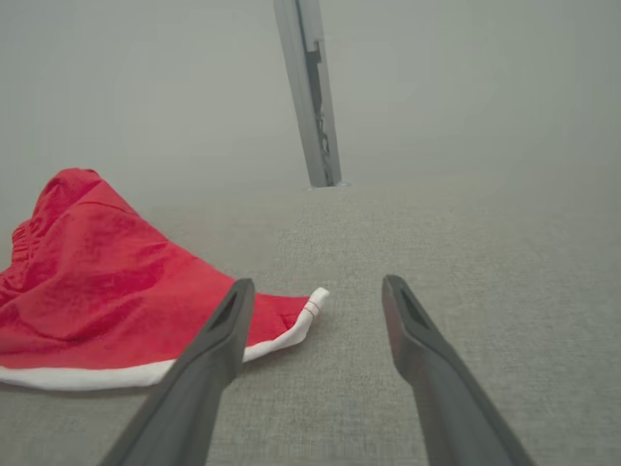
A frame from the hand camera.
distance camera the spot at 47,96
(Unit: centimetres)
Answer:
Roughly 63.1 centimetres.
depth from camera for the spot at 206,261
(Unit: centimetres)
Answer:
About 27.8 centimetres from the camera.
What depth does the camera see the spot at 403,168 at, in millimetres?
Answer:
Roughly 647 millimetres from the viewpoint.
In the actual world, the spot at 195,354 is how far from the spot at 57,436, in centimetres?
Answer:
16.4 centimetres or so.
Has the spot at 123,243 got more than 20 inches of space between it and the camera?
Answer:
no
